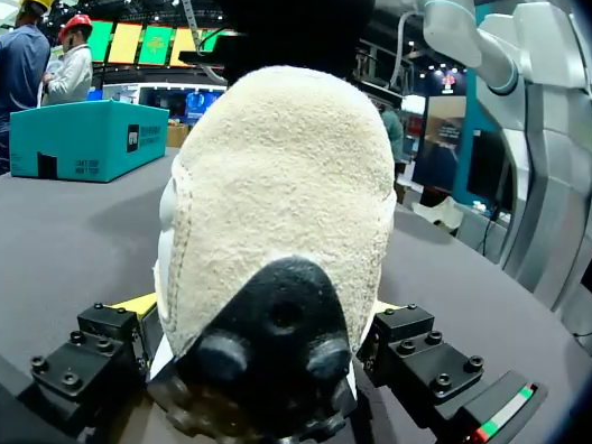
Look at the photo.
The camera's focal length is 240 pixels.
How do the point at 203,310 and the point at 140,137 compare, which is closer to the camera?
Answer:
the point at 203,310
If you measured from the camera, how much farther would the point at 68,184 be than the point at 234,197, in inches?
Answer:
7.8 inches
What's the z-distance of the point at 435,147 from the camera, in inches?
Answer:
135.2 inches
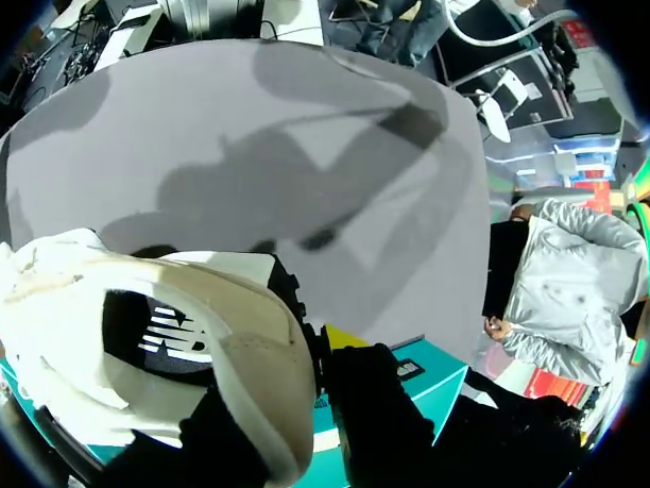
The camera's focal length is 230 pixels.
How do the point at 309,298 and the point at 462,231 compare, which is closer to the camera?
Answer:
the point at 309,298
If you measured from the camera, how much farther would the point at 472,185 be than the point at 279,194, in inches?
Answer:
6.2 inches
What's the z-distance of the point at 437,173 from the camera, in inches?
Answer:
16.7 inches
